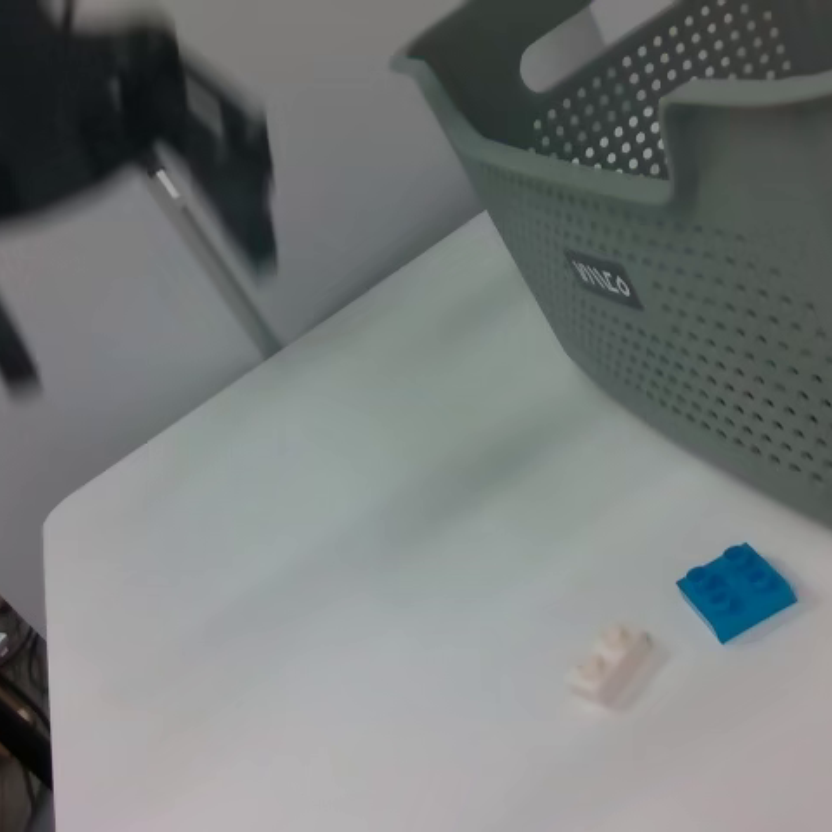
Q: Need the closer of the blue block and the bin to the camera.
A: the bin
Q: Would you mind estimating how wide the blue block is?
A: 3.2 cm
